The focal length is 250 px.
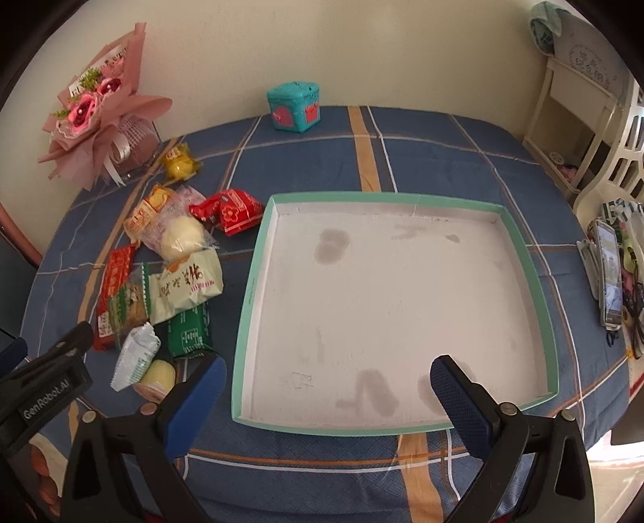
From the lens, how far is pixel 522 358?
184 mm

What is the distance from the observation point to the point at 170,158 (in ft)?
1.021

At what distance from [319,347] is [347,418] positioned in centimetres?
6.6

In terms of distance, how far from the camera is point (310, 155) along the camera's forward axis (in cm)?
34.4

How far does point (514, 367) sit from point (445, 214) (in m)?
0.192

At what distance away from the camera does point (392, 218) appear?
0.274 m

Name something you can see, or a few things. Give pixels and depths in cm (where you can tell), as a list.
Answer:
- phone (609,273)
- shallow green-rimmed white tray (527,254): 21.0 cm

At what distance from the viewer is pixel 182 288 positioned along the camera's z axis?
0.198 meters

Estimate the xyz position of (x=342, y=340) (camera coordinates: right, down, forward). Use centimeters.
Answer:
(1.4, 5.0, 21.0)

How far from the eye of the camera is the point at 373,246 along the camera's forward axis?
0.256 metres

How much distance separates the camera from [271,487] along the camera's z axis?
0.487 feet

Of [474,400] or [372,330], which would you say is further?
[372,330]

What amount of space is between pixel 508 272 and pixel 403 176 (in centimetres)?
19.1

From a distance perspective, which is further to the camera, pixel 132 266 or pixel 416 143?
pixel 416 143

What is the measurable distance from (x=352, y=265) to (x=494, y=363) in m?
0.174

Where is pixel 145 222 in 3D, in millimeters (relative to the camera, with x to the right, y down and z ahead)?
(-261, -88, 281)

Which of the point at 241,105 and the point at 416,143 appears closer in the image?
the point at 416,143

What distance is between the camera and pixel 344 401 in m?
0.185
